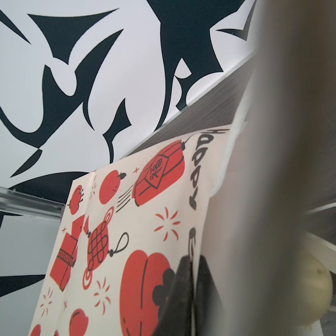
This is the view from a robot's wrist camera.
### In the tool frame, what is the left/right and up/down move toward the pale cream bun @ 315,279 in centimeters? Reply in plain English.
For the TCP to aim directly at the pale cream bun @ 315,279, the required in-plane correction is 10.9 cm right and 7.1 cm down.

